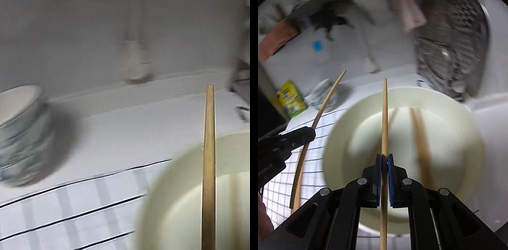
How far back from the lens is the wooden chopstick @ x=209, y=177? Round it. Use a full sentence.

The z-distance from the camera to the wooden chopstick @ x=209, y=177 is 0.15 m.

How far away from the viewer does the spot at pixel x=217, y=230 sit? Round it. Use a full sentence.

Measured from the camera, the spot at pixel x=217, y=230 is 0.25 m away.

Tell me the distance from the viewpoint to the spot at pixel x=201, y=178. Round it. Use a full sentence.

From the lens, the spot at pixel x=201, y=178 is about 0.29 m away.

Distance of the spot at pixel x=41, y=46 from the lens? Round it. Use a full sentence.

From the lens, the spot at pixel x=41, y=46 is about 0.39 m away.

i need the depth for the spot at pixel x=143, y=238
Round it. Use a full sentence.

The distance from the camera to the spot at pixel x=143, y=238 is 0.21 m.

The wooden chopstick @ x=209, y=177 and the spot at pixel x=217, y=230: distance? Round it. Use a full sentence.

The distance of the wooden chopstick @ x=209, y=177 from the spot at pixel x=217, y=230 is about 0.13 m.

